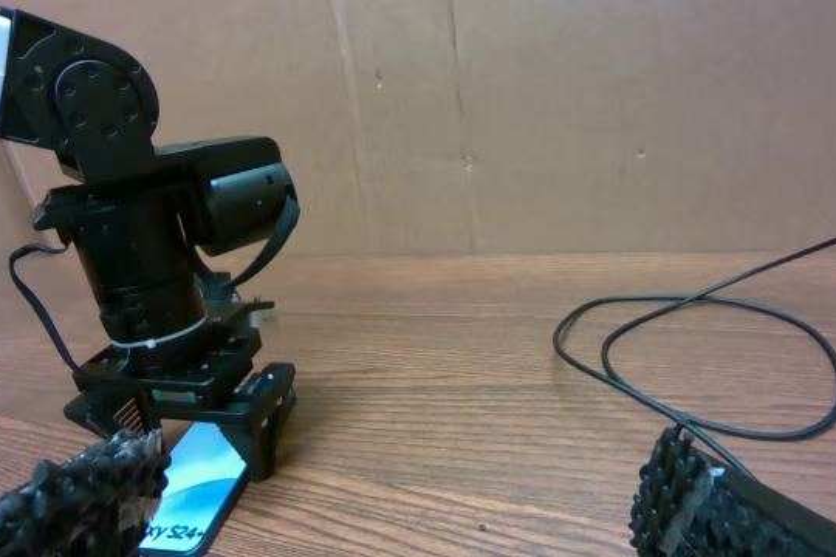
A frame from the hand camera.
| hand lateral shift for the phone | Left: 14.2 centimeters |
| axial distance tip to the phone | 19.6 centimeters |
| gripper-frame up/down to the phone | Down: 20.4 centimeters |
